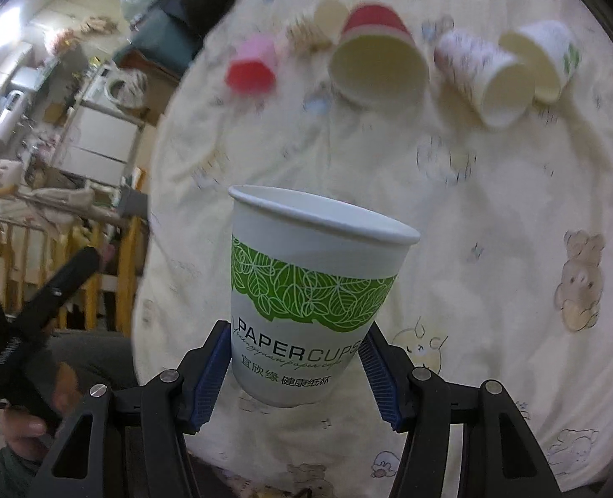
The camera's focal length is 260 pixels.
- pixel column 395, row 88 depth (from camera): 7.5 in
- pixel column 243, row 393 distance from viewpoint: 8.3 in
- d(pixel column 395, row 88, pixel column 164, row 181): 12.4 in
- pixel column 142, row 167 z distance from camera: 70.8 in
